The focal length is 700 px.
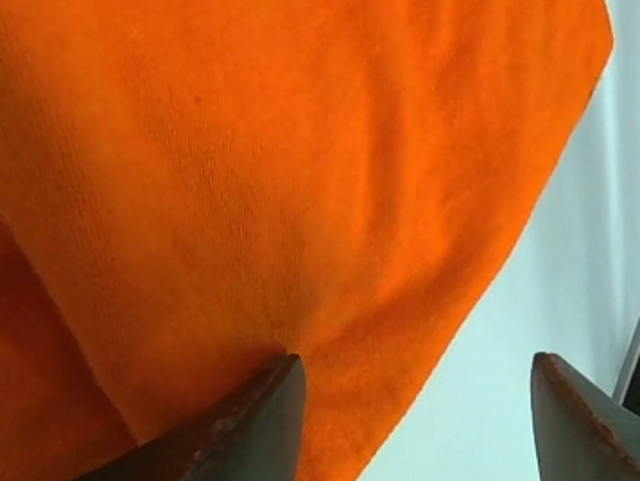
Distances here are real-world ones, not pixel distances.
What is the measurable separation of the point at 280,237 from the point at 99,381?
1.71 inches

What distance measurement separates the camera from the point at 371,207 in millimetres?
168

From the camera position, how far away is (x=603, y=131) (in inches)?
15.66

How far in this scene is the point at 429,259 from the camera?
0.639 ft

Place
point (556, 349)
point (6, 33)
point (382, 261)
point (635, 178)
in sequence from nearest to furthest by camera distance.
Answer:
point (6, 33) → point (382, 261) → point (556, 349) → point (635, 178)

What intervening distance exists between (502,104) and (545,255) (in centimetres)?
13.9

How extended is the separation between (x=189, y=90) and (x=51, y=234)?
34 millimetres

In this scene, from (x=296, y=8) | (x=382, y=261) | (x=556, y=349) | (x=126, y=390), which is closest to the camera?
(x=126, y=390)

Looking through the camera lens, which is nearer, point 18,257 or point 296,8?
point 18,257

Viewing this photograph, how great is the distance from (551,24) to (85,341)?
7.69 inches

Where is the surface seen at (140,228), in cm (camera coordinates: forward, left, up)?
(11.5, 2.8, 0.2)

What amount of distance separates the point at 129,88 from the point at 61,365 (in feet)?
0.14

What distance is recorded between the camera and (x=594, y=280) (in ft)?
1.42

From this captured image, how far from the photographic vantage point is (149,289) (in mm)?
118

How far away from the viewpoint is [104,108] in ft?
0.36

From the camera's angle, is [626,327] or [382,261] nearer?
[382,261]

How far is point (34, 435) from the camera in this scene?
0.363ft

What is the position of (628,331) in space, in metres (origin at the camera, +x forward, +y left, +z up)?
(0.553, -0.256, -0.073)

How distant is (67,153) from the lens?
10.5cm

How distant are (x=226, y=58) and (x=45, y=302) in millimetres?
52

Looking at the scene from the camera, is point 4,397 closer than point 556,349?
Yes

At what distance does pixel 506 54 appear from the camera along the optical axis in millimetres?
221

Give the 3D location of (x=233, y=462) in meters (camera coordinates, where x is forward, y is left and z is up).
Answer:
(0.097, 0.012, -0.030)
